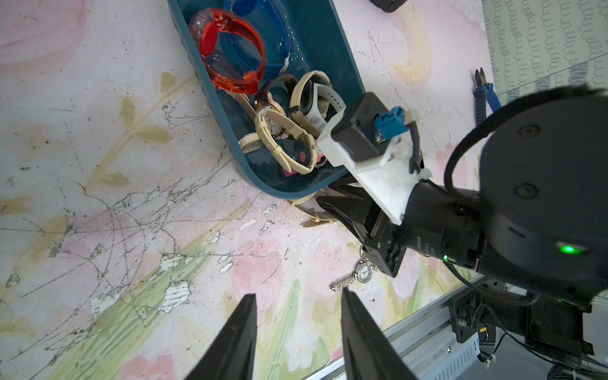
In gripper-forward terms, how far away is the beige-strapped watch at x=313, y=219 from the tips? Give it in centimeters. Just the number.
Answer:
16.0
What left-right shift would put the TCP in line with the beige-strapped watch at x=313, y=219? Give it in centimeters. Just the number. Positive means right.
Answer:
+1.7
